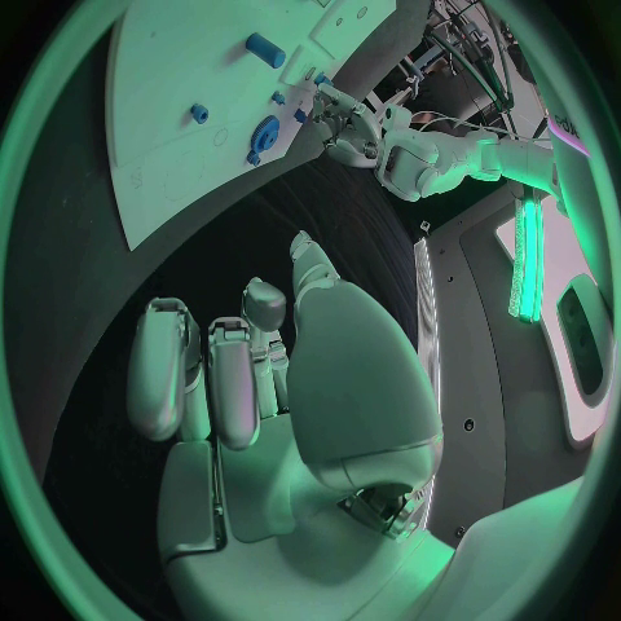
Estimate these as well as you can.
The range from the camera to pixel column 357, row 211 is 158 centimetres.
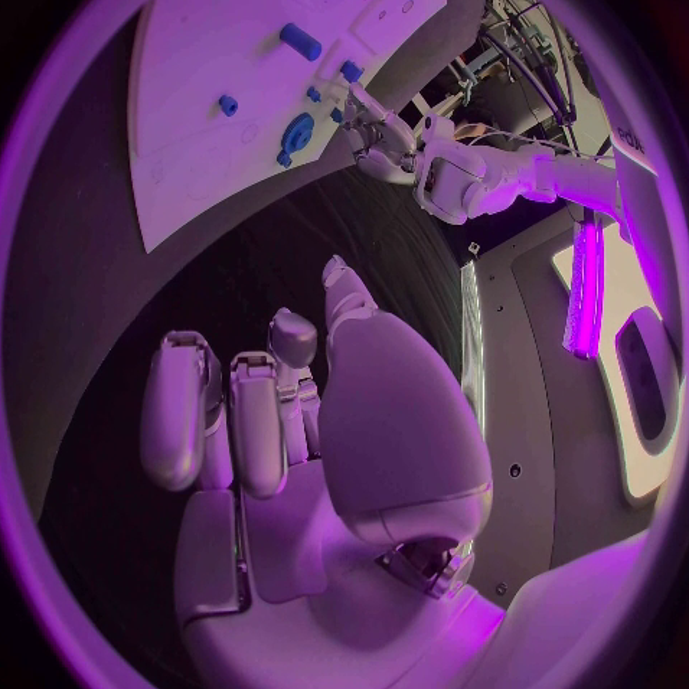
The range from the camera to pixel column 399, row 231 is 153 centimetres.
